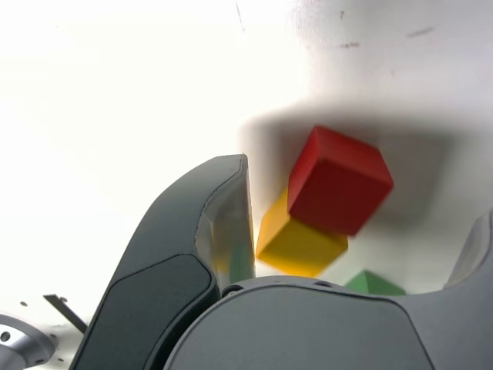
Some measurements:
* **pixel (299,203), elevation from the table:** 0.039 m.
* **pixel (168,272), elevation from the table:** 0.124 m.
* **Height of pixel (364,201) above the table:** 0.039 m.
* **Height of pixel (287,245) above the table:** 0.039 m.
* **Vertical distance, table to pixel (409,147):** 0.000 m.
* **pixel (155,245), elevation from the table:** 0.116 m.
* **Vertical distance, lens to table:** 0.168 m.
